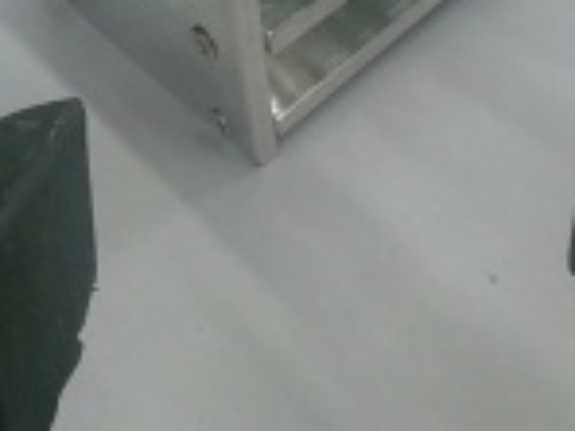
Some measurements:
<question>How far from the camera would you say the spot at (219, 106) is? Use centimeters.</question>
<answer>Somewhere near 20.7 cm.</answer>
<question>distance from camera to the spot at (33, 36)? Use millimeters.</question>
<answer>It's 243 mm away.</answer>
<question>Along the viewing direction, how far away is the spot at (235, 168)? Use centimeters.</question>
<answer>It's 21.5 cm away.</answer>
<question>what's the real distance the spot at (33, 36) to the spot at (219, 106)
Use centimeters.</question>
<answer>About 7.3 cm.</answer>
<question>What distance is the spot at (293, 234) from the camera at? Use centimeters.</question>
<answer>It's 20.4 cm away.</answer>
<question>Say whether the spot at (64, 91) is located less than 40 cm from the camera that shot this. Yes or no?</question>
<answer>Yes</answer>
